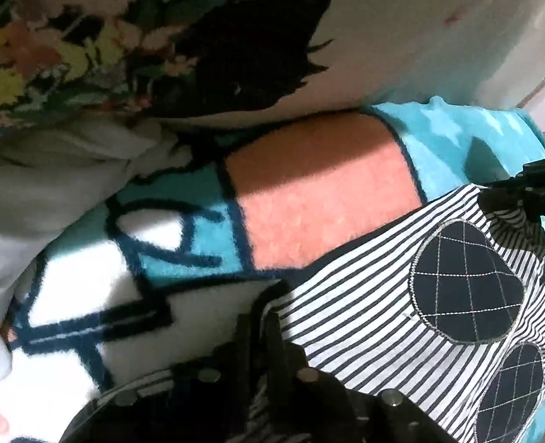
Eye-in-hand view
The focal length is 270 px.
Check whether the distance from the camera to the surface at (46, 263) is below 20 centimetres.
yes
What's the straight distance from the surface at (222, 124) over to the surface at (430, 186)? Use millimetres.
roughly 153 millimetres
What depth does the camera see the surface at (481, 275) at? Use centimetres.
The camera is 14.9 centimetres from the surface at (481, 275).
